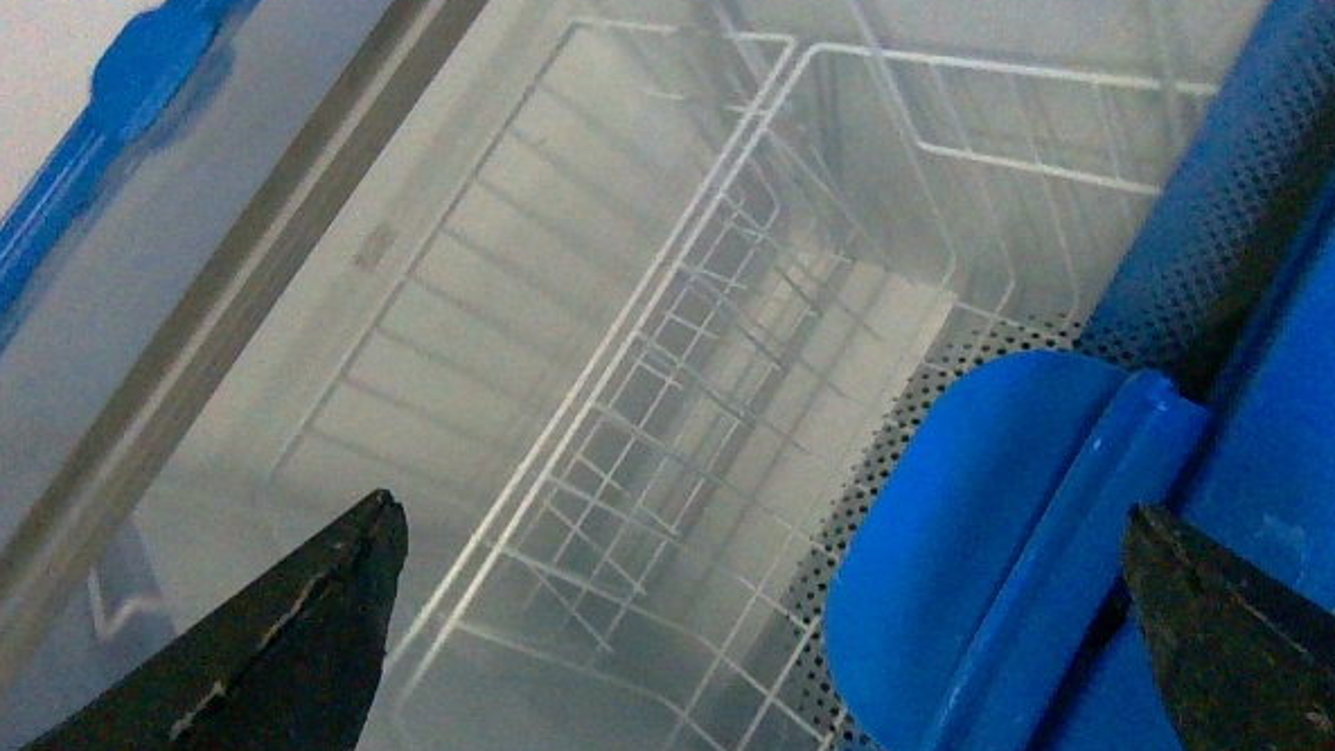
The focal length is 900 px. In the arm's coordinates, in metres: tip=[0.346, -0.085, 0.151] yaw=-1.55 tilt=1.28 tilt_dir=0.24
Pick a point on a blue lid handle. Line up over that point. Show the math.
Blue lid handle: pixel (1022, 573)
Where the gripper would land: (951, 675)
Offset right in the image ≈ 0.014 m
Offset up in the image ≈ 0.013 m
Image right, in the arm's axes = (cos(yaw), sin(yaw)) = (cos(-1.55), sin(-1.55)) = (0.021, -1.000)
Image up, in the arm's axes = (-sin(yaw), cos(yaw)) = (1.000, 0.021)
Move = offset right × image right + offset up × image up = 0.014 × (0.021, -1.000) + 0.013 × (1.000, 0.021) = (0.013, -0.014) m
Target = tip + move = (0.346, -0.085) + (0.013, -0.014) = (0.359, -0.099) m
Length of the move = √(0.013² + (-0.014)²) = 0.019 m
Lined up already (within 0.02 m)? 0.019 < 0.02, so yes
